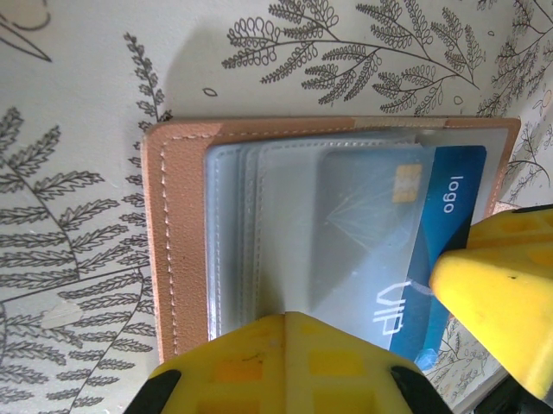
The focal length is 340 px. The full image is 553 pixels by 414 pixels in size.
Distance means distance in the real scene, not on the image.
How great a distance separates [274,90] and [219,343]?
60 millimetres

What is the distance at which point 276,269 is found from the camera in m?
0.090

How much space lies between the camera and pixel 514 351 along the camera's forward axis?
91 mm

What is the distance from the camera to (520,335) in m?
0.089

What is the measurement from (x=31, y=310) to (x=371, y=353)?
0.070 metres

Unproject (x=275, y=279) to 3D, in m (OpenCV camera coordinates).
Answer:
(-0.001, 0.020, 0.091)

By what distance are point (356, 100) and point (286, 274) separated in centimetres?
5.4

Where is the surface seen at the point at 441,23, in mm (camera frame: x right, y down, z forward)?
(53, -60, 109)

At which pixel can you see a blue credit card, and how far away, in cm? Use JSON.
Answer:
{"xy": [449, 207], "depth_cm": 10.5}

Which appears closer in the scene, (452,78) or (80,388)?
(80,388)

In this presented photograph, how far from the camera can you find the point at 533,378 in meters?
0.088

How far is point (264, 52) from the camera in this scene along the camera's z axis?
77 mm

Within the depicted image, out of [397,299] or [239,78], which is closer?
[239,78]

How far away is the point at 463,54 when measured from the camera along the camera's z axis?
121 millimetres

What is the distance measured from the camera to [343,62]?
0.299 ft

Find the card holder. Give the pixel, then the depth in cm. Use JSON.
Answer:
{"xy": [177, 259], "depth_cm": 7.7}

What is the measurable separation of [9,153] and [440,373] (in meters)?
0.258

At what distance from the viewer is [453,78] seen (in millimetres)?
122

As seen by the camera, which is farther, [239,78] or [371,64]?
[371,64]
